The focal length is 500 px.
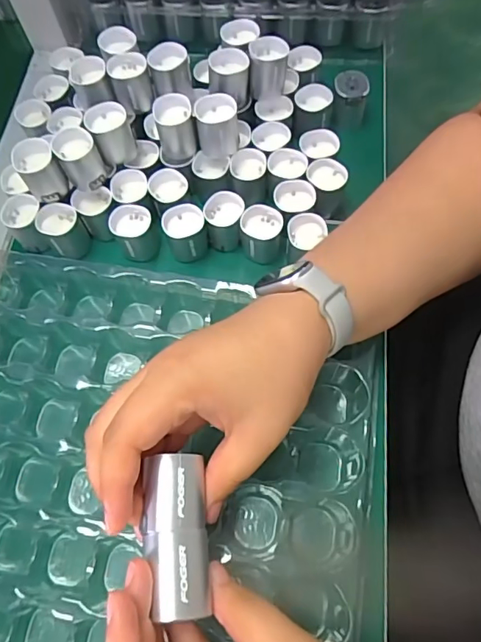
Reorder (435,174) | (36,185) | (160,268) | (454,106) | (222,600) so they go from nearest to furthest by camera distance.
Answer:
(222,600) < (435,174) < (36,185) < (160,268) < (454,106)

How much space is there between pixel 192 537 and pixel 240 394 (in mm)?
68

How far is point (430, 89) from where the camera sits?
1.465 m

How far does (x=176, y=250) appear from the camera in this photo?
0.383m

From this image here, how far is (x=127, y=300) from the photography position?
37.0cm

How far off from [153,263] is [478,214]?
0.230 m

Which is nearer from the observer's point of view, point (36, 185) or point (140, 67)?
point (36, 185)

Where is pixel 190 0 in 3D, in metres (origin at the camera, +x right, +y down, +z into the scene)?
(-0.045, -0.292, 0.454)

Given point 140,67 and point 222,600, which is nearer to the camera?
point 222,600

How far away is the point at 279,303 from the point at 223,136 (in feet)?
0.535

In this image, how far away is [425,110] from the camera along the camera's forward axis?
1.456 m

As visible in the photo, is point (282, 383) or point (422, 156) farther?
point (422, 156)

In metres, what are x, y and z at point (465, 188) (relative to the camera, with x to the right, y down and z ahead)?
(0.137, -0.081, 0.303)

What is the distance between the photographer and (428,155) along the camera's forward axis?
0.331 metres

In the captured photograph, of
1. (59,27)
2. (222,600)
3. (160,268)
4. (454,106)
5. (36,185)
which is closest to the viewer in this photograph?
(222,600)

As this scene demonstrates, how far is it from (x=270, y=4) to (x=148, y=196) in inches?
9.18

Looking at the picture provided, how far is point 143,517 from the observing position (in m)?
0.234

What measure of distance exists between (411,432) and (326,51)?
362mm

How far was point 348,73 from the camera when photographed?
0.409m

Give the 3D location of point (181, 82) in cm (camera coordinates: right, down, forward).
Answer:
(-4.7, -19.1, 39.7)

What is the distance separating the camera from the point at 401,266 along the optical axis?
284 mm

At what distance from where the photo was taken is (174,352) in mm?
234
